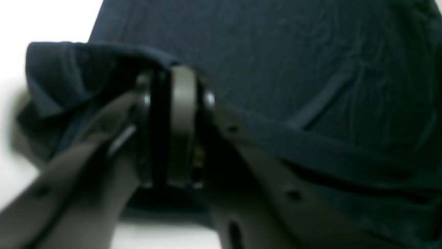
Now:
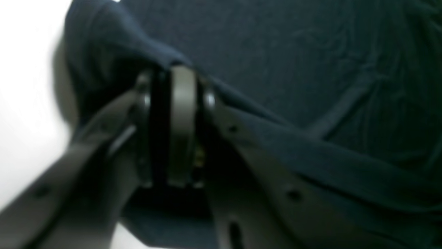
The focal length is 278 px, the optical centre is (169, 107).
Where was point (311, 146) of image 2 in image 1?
[298, 129]
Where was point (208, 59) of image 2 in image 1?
[195, 45]
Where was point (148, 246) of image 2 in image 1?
[139, 226]
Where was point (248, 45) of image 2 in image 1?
[234, 32]
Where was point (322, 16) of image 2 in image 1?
[306, 5]
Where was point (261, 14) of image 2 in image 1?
[246, 3]
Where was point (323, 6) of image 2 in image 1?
out of view
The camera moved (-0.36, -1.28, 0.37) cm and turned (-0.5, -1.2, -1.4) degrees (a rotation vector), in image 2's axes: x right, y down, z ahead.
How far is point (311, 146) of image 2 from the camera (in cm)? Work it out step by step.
In image 1: (298, 129)
Lens distortion: small
Corrected for the turn = (298, 129) rotated by (0.5, 1.2, 1.4) degrees = (304, 130)
Disparity in y = 130 - 146 = -16 px
Pixels from centre = 130 - 107 = 23 px
Depth = (focal length * move down - pixels from centre * move ahead) / disparity = (278 * (-1.28) - 23 * 0.37) / (-16) = (-355.84 - 8.51) / (-16) = -364.35 / (-16) = 22.8 cm
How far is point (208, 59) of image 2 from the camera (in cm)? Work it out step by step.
In image 1: (195, 45)
Lens distortion: small
Corrected for the turn = (195, 45) rotated by (0.5, 1.2, 1.4) degrees = (202, 43)
Disparity in y = 43 - 59 = -16 px
Pixels from centre = 43 - 107 = -64 px
Depth = (focal length * move down - pixels from centre * move ahead) / disparity = (278 * (-1.28) - (-64) * 0.37) / (-16) = (-355.84 - (-23.68)) / (-16) = -332.16 / (-16) = 20.8 cm
